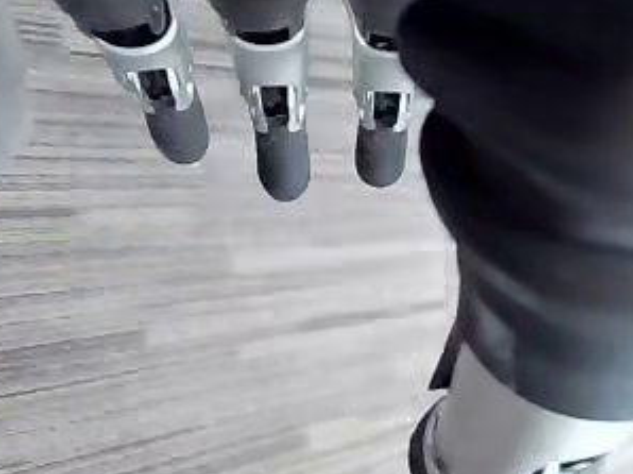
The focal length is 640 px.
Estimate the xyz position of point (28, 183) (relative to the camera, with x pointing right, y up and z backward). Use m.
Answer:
(-0.245, 0.044, -0.576)

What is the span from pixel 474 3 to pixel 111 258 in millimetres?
591

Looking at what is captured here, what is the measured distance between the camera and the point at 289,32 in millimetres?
155

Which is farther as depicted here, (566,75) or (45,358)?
(45,358)

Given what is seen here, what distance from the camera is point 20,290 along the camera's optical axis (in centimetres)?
56.9

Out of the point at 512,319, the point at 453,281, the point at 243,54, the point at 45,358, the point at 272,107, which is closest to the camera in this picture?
the point at 512,319

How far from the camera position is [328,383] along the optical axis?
2.392 ft

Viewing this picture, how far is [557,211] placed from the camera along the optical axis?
0.06 metres

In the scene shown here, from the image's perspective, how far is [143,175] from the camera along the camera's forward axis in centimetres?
63.0

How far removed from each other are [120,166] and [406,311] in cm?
37.9

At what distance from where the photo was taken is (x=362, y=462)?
749 millimetres

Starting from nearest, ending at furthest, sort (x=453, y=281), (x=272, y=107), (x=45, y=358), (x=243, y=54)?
(x=243, y=54)
(x=272, y=107)
(x=45, y=358)
(x=453, y=281)

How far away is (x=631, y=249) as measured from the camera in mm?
59

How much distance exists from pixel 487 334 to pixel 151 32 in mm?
98

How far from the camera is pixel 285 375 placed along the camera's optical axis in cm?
70.1

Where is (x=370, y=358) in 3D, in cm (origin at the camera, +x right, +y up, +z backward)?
(6.6, -14.7, -76.3)

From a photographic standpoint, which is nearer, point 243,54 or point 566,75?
point 566,75

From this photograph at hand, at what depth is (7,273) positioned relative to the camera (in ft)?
1.85

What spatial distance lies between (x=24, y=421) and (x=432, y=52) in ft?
1.94

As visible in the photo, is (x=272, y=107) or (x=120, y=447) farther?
(x=120, y=447)

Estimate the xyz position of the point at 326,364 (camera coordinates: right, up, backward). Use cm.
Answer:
(1.2, -14.7, -72.9)

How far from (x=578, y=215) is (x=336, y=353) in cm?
69.4

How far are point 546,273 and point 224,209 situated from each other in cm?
62.0
